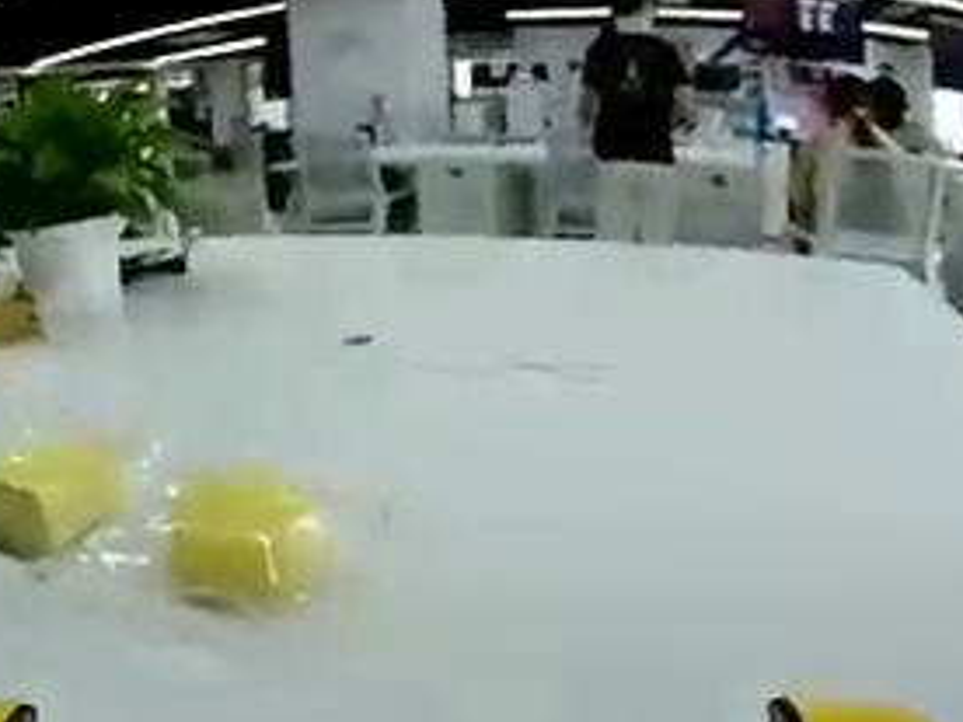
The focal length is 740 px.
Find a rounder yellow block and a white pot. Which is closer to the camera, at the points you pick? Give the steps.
Rounder yellow block: at (249, 542), depth ≈ 34.2 cm
White pot: at (71, 263), depth ≈ 87.2 cm
Compare the depths: 34.2 < 87.2
Answer: rounder yellow block
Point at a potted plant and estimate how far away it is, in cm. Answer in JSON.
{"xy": [71, 165], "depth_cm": 82.6}
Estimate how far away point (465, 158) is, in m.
3.272
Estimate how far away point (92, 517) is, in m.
0.418
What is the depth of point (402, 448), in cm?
50.7
